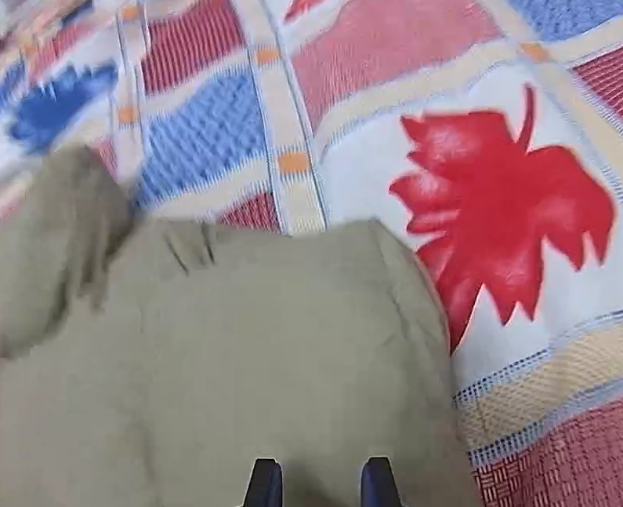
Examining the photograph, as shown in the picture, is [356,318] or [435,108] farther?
[435,108]

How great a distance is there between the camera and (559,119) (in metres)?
0.224

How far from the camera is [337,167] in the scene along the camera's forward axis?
0.896 feet

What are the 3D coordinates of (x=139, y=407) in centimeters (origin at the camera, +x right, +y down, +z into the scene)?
(-7.2, 6.2, 18.5)

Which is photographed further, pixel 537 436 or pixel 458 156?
pixel 458 156

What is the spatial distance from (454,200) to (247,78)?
206mm

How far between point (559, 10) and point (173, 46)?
0.324m

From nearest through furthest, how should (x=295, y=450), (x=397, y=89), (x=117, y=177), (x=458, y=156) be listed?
1. (x=295, y=450)
2. (x=458, y=156)
3. (x=397, y=89)
4. (x=117, y=177)

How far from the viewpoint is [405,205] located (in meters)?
0.235

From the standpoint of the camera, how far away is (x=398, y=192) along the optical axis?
0.241m

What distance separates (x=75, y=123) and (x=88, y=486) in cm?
34.3

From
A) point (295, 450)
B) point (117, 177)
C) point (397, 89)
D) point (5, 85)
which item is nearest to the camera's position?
point (295, 450)

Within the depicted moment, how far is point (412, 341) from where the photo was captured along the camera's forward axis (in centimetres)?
16.9

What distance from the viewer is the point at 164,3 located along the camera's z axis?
0.458 metres

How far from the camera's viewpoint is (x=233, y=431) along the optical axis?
0.525 feet

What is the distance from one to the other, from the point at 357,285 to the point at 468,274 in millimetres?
54

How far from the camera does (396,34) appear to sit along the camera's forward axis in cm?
30.3

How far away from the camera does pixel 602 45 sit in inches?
9.76

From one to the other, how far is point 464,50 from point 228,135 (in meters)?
0.164

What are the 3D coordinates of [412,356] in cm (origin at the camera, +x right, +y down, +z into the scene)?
(3.5, 3.5, 16.3)

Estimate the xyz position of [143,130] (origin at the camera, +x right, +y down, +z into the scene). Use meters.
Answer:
(-0.132, -0.102, 0.363)

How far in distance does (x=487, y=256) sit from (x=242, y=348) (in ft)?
0.366

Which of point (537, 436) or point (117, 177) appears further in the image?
point (117, 177)
